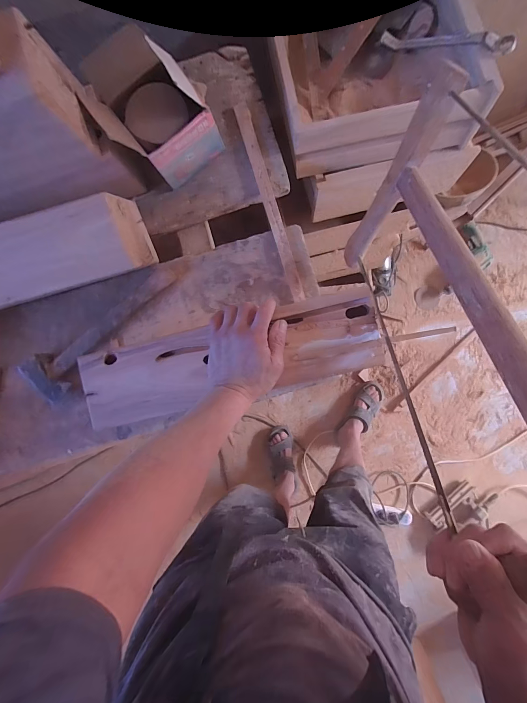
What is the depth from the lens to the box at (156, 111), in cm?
51.9
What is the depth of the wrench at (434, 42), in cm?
55.9
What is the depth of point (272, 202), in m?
0.56
